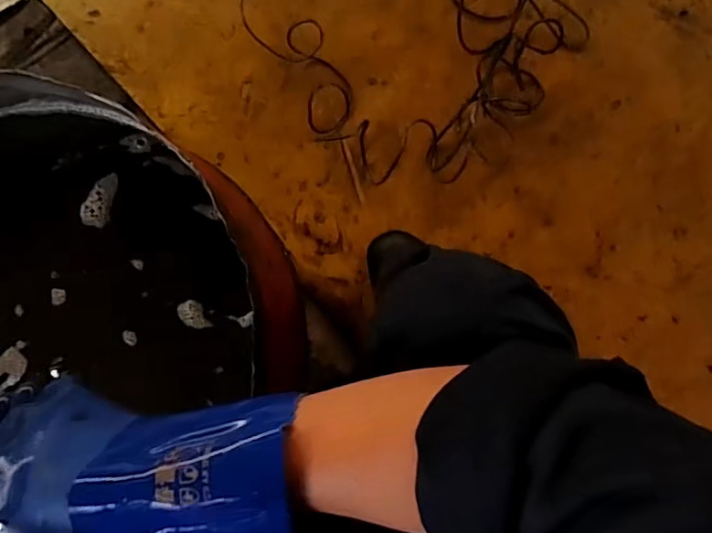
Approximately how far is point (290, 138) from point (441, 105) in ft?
0.806

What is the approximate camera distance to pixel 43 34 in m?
0.945

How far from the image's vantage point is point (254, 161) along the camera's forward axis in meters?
0.888

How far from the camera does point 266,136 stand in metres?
0.888

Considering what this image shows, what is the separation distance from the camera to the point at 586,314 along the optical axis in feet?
2.613

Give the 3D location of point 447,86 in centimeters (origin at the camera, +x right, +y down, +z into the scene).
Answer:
(14.3, -28.2, 84.1)

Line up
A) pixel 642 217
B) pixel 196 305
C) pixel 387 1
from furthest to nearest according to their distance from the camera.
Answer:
1. pixel 387 1
2. pixel 642 217
3. pixel 196 305

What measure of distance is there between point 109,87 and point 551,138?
73.0 cm

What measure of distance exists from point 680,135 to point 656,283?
0.742 ft

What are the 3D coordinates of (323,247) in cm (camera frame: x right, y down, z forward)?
(-5.0, -3.2, 86.1)

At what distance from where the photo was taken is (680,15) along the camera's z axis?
0.812m

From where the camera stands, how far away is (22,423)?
0.346 m

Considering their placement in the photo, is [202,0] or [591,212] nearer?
[591,212]

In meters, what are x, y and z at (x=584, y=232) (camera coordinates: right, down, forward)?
(0.338, -0.051, 0.806)

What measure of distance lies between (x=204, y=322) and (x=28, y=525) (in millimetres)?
282

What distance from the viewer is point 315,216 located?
868mm

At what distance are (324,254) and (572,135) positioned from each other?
1.385 feet

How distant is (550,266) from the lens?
0.811 meters

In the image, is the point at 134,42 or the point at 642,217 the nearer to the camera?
the point at 642,217

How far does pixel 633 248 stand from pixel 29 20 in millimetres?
1062

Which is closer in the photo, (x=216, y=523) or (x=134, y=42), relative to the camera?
(x=216, y=523)

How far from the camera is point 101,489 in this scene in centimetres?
30.9

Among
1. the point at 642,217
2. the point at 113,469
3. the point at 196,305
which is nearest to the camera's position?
the point at 113,469
